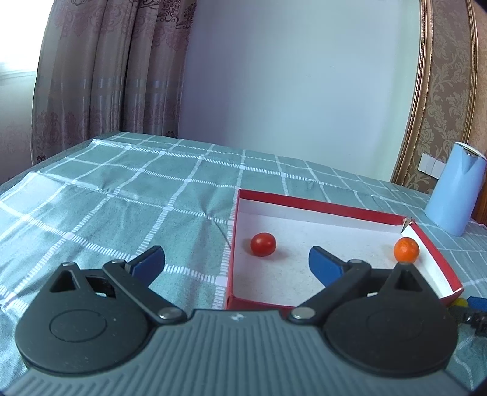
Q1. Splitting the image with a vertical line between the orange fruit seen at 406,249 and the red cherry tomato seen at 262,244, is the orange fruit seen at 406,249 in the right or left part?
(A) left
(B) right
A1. B

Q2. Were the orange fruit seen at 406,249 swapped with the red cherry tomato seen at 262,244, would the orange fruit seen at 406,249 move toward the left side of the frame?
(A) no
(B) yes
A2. B

